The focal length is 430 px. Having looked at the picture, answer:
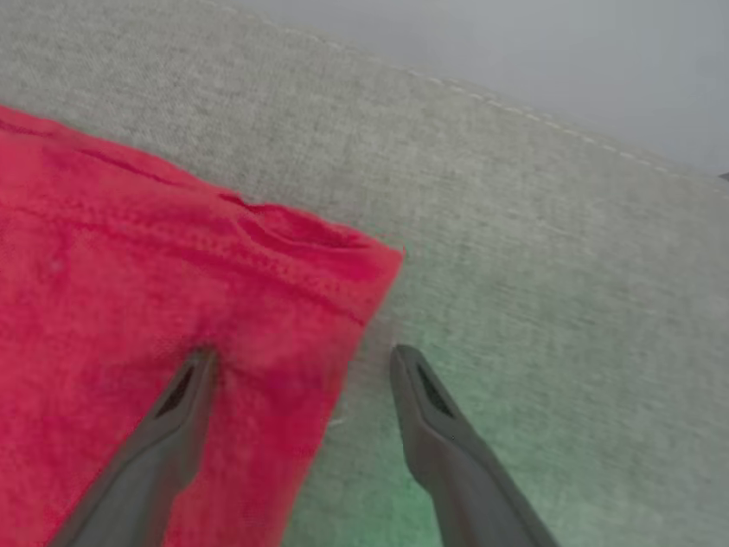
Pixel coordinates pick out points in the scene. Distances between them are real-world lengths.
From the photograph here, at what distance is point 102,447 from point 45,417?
15 millimetres

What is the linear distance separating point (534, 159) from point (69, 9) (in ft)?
0.493

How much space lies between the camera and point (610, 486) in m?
0.119

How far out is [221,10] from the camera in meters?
0.128

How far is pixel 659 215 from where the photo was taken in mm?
143

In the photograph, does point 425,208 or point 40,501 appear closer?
point 40,501

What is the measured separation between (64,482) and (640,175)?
181 millimetres

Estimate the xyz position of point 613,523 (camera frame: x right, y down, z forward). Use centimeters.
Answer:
(6.4, 6.5, 11.8)

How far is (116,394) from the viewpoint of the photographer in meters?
0.091

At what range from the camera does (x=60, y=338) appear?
3.58 inches

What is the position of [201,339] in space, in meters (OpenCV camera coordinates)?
(-0.040, 0.016, 0.099)

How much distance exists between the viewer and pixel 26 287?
9.2cm

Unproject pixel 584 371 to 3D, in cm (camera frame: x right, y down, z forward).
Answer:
(5.9, 2.7, 12.5)

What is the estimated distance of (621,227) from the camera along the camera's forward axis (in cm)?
13.9

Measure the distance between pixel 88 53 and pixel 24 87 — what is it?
21 millimetres

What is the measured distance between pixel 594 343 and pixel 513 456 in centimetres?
3.9

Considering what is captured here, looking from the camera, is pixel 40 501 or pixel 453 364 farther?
pixel 453 364

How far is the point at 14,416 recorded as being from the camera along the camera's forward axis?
84mm

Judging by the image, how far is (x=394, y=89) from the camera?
13.4cm

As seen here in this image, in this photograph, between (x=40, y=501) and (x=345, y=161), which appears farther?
(x=345, y=161)

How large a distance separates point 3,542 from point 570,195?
0.173 m
